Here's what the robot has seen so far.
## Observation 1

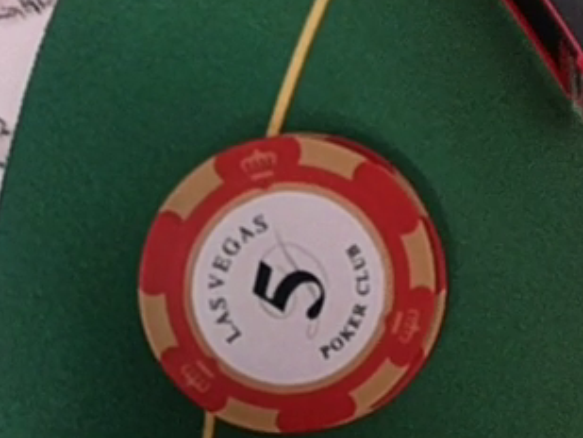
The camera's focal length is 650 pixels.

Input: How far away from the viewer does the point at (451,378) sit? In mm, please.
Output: 98
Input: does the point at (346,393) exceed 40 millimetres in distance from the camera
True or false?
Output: True.
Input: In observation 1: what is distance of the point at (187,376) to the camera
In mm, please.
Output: 84
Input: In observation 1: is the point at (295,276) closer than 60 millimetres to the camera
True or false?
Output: False.
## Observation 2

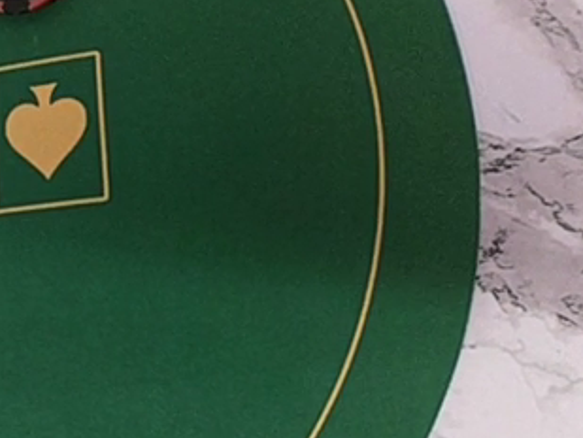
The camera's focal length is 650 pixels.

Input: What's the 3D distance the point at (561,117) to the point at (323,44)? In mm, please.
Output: 94
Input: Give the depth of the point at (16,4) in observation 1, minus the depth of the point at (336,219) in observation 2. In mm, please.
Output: -129
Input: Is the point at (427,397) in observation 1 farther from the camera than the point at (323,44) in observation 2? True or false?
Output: False.
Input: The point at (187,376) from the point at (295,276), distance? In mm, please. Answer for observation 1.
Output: 19
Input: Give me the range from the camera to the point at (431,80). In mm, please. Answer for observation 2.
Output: 230
